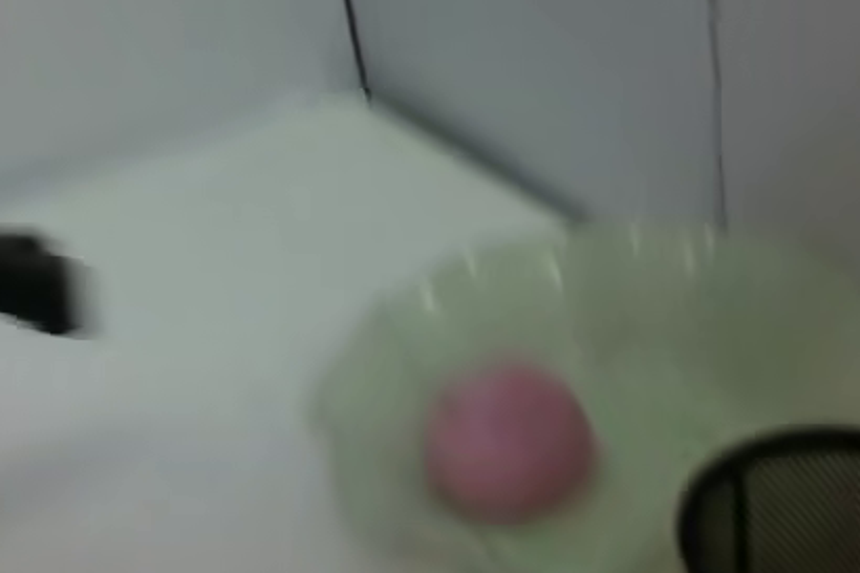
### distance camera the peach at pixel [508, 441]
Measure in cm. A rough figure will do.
It's roughly 47 cm from the lens.

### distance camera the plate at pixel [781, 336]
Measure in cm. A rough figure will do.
It's roughly 50 cm from the lens.

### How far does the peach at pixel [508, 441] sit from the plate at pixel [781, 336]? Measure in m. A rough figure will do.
Approximately 0.12 m.

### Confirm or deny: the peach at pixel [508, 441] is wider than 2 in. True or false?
True.

